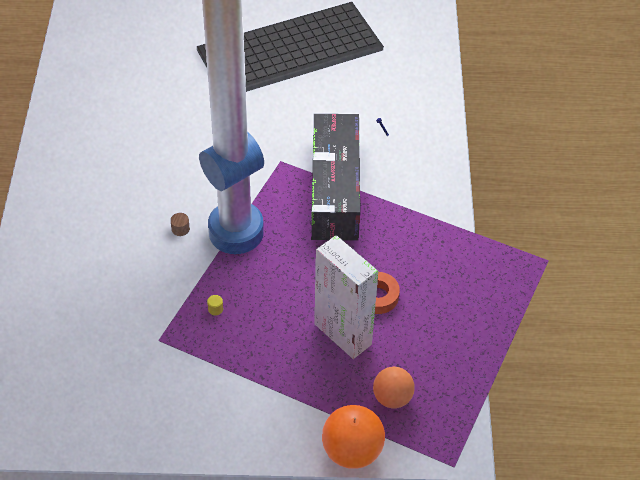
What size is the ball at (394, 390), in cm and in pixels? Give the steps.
Real size ≈ 5.4 cm
Opposite edges: (384, 369), (402, 405)
Size in pixels = √((402 − 384)² + (405 − 369)²) = 40 px
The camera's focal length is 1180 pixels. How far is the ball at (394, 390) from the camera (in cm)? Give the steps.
Distance = focal length × real size / size in pixels = 1180 × 5.4 / 40 = 159.3 cm
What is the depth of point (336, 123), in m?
1.867
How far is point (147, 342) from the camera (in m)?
1.689
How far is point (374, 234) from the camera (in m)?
1.816
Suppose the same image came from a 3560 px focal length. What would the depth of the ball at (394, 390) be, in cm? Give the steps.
Distance = focal length × real size / size in pixels = 3560 × 5.4 / 40 = 480.6 cm
